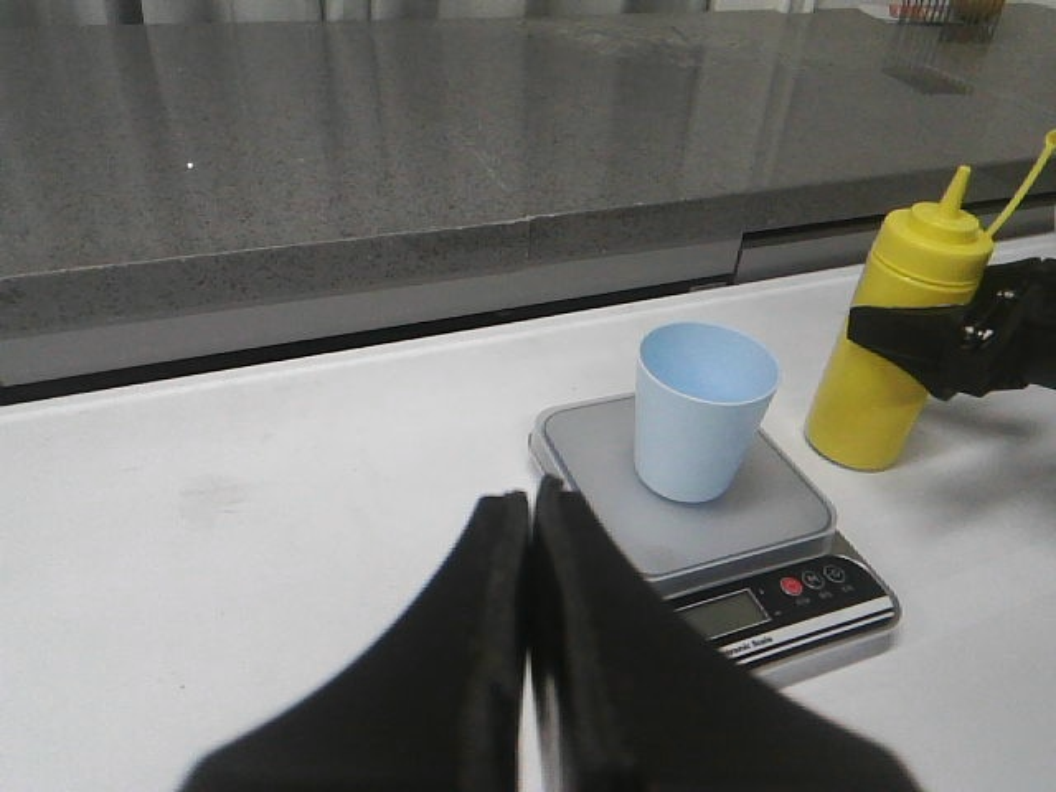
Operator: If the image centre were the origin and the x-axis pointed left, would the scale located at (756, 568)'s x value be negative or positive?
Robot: Negative
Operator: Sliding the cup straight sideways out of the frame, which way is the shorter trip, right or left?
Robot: Right
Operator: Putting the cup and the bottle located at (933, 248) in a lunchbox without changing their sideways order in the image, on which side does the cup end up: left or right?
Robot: Left
